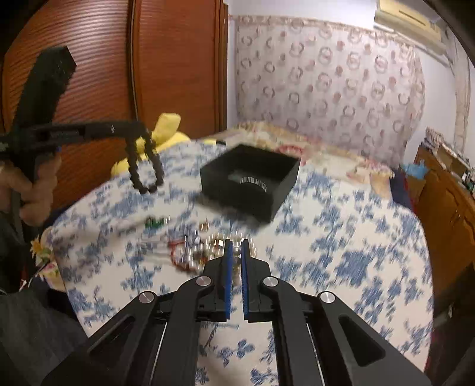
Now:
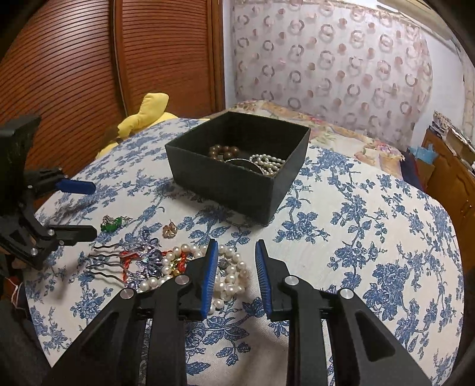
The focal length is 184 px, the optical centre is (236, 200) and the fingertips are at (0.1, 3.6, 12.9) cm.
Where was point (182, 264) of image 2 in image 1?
[217, 248]
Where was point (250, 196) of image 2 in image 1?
[257, 206]
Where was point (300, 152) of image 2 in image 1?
[292, 176]
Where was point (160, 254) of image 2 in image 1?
[199, 242]
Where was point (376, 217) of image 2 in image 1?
[347, 221]
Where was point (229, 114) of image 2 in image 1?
[241, 147]
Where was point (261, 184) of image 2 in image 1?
[266, 197]
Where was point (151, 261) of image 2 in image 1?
[194, 246]
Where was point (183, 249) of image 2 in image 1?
[216, 238]
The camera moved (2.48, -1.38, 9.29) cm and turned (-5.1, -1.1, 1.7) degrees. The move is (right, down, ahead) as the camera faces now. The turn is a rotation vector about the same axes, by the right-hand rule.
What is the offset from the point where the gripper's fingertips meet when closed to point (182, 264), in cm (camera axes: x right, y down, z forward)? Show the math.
In image 1: (217, 248)
Lens distortion: too large to triangulate
Estimated depth ≈ 13.5 cm
Right of the camera ≈ -4.2 cm
Down from the camera ≈ 5.1 cm
From the fingertips = (right, down, depth) - fingertips = (-4.2, 5.1, 13.5) - (0.1, 3.6, 12.9) = (-4.3, 1.5, 0.6) cm
Between the fingers? maybe
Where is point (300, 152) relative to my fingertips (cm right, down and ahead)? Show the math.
In image 1: (292, 176)
Lens distortion: small
With the camera's turn undone = (292, 176) rotated by (5.1, 1.1, -1.7) degrees = (296, 157)
Disparity in y = 157 - 152 = 5 px, too small to triangulate
Estimated depth ≈ 18.9 cm
Right of the camera ≈ 7.1 cm
Down from the camera ≈ -5.2 cm
From the fingertips = (right, down, depth) - fingertips = (7.1, -5.2, 18.9) - (0.1, 3.6, 12.9) = (7.0, -8.8, 6.0) cm
Between the fingers? no
